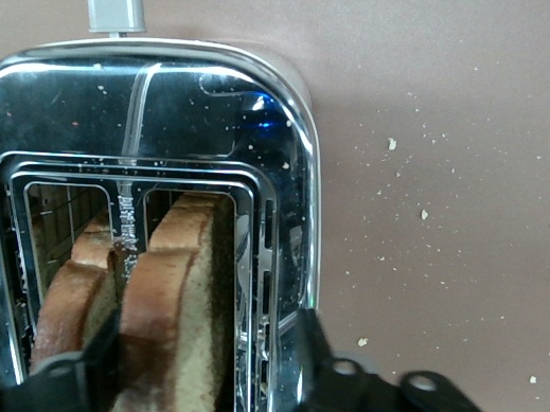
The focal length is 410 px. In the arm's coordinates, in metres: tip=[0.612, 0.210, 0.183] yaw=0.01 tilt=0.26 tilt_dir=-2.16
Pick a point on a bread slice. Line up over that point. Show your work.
Bread slice: at (176, 330)
Spot straight below the gripper: (214, 325)
Error right in the picture ≈ -0.006 m
Error up in the picture ≈ 0.019 m
Picture right, in the arm's axes = (cos(yaw), sin(yaw)) = (cos(0.01), sin(0.01)) = (1.000, 0.010)
Picture up, in the arm's axes = (-sin(yaw), cos(yaw)) = (-0.010, 1.000)
Move = error right * picture right + error up * picture up = -0.006 * (1.000, 0.010) + 0.019 * (-0.010, 1.000) = (-0.006, 0.019) m
Goal = tip + move = (0.612, 0.210) + (-0.006, 0.019) = (0.606, 0.229) m
Distance to move = sqrt((-0.006)^2 + 0.019^2) = 0.01992 m
Lined up before moving (within 0.02 m)? 0.01992 < 0.02, so yes
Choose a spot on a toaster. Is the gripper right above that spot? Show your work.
Toaster: at (120, 123)
Spot straight below the gripper: (214, 325)
Error right in the picture ≈ -0.033 m
Error up in the picture ≈ 0.080 m
Picture right, in the arm's axes = (cos(yaw), sin(yaw)) = (cos(0.01), sin(0.01)) = (1.000, 0.010)
Picture up, in the arm's axes = (-sin(yaw), cos(yaw)) = (-0.010, 1.000)
Move = error right * picture right + error up * picture up = -0.033 * (1.000, 0.010) + 0.080 * (-0.010, 1.000) = (-0.034, 0.080) m
Goal = tip + move = (0.612, 0.210) + (-0.034, 0.080) = (0.578, 0.290) m
Distance to move = sqrt((-0.034)^2 + 0.080^2) = 0.087 m
Lined up (within 0.02 m)? 0.087 >= 0.02, so no
